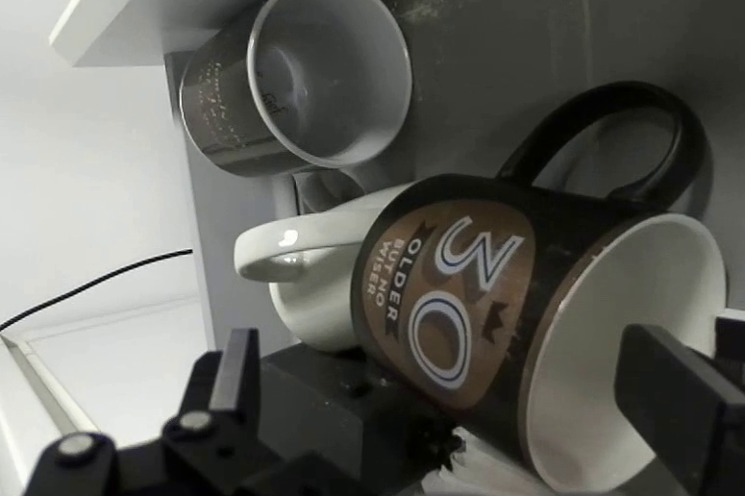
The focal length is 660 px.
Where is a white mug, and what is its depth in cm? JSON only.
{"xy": [297, 253], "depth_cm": 30.3}
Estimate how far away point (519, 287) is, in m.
0.182
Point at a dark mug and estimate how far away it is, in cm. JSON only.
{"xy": [510, 272], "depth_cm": 18.7}
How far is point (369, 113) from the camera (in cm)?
32.9
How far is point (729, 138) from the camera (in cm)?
20.4
